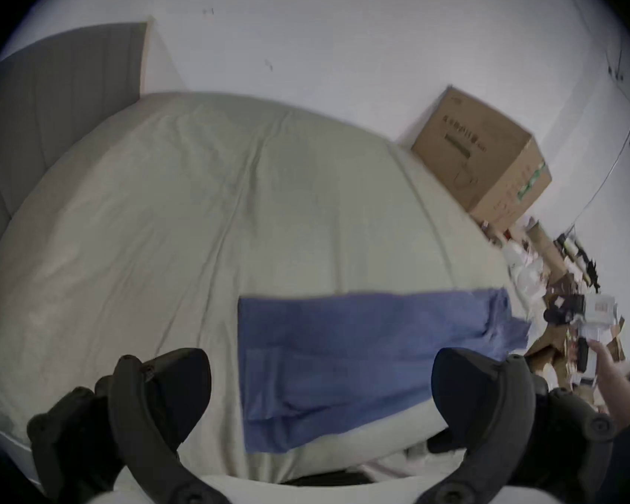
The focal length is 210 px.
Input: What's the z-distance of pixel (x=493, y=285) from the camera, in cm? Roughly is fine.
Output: 48 cm
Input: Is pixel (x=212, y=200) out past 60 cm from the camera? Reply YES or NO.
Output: NO
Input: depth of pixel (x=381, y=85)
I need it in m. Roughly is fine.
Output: 0.81 m
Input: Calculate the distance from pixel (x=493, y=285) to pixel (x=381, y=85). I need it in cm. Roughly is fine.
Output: 101 cm
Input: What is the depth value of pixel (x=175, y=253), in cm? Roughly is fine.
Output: 23 cm
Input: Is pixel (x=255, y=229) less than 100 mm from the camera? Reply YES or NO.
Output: NO
